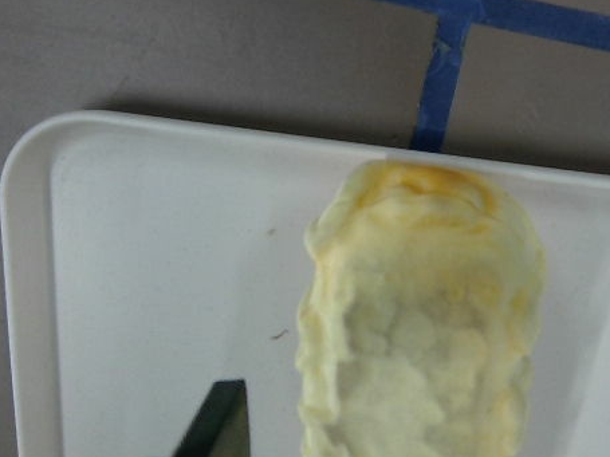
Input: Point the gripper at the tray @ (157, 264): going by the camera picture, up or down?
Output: up
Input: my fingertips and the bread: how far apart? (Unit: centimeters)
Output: 2.0 centimetres
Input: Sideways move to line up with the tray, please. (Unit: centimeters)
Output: 9.2 centimetres to the left
